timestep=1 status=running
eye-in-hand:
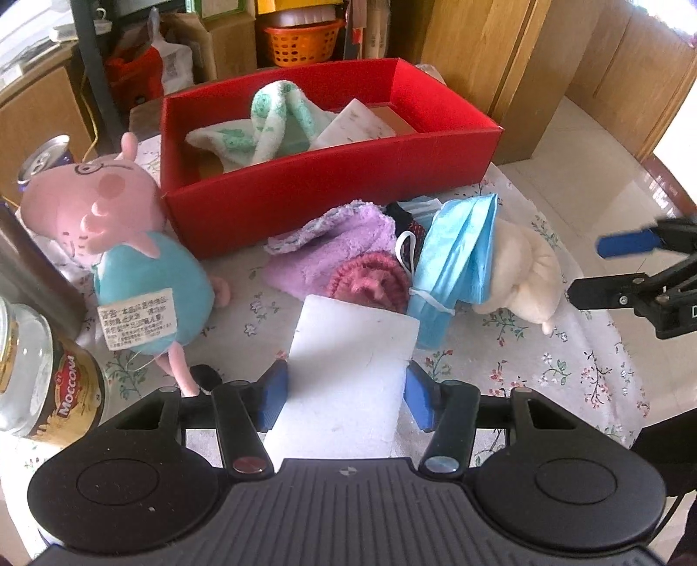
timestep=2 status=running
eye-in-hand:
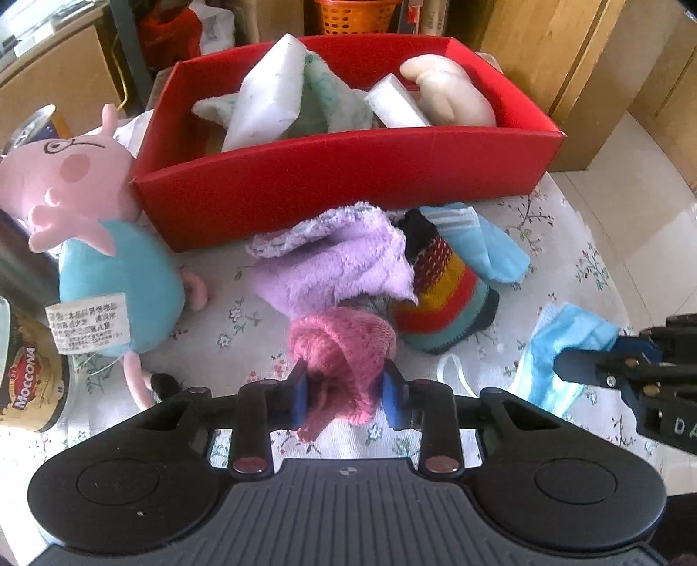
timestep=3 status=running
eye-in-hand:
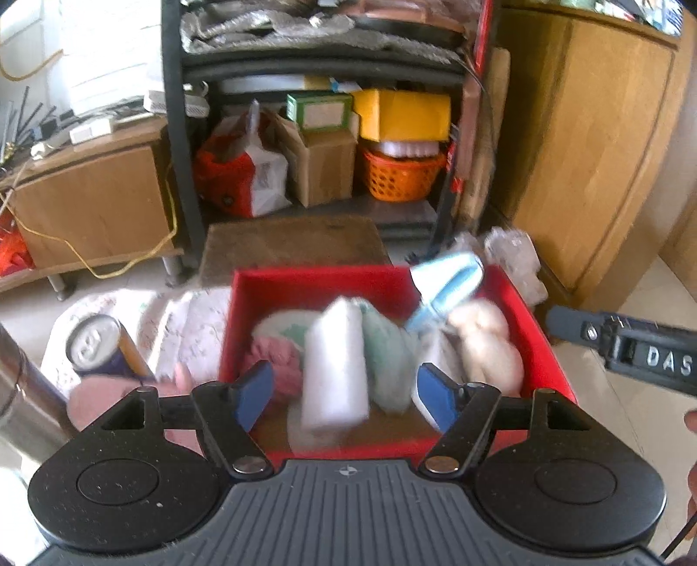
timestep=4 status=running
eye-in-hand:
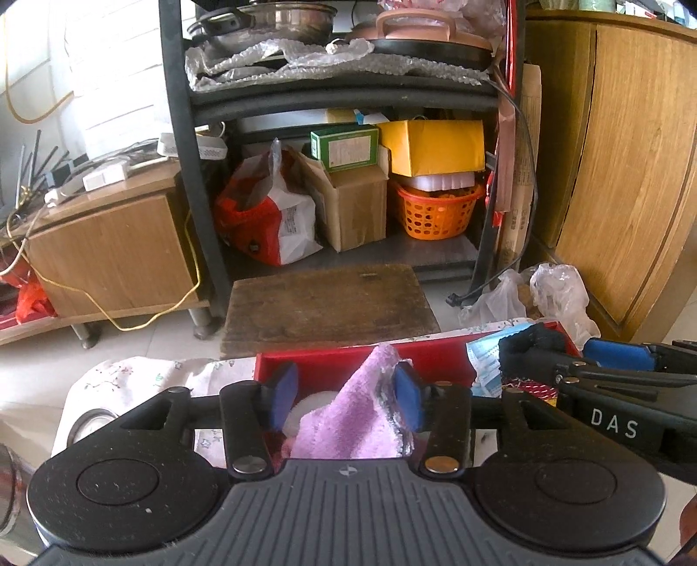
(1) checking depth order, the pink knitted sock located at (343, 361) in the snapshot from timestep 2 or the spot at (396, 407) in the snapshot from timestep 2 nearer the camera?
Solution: The spot at (396, 407) in the snapshot from timestep 2
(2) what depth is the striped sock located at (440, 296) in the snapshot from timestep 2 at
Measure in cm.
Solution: 16.4 centimeters
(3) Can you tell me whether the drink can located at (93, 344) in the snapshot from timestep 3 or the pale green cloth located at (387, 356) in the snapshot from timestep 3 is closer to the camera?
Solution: The drink can
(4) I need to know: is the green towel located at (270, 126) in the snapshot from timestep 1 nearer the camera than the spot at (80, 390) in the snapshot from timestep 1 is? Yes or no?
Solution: No
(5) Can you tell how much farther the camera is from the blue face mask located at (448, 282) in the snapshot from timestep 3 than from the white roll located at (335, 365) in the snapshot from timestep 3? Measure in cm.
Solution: 8.0 centimeters
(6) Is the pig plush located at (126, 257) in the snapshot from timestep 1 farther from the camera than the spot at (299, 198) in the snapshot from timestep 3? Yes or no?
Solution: No
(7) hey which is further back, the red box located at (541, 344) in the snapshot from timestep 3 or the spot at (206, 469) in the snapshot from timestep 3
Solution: The red box located at (541, 344) in the snapshot from timestep 3
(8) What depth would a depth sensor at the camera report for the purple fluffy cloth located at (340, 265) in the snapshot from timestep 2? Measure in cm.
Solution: 15.7 centimeters
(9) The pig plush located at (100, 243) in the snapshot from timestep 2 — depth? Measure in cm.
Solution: 12.2 centimeters
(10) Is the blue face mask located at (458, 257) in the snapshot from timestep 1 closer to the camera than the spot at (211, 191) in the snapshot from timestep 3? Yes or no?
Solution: Yes
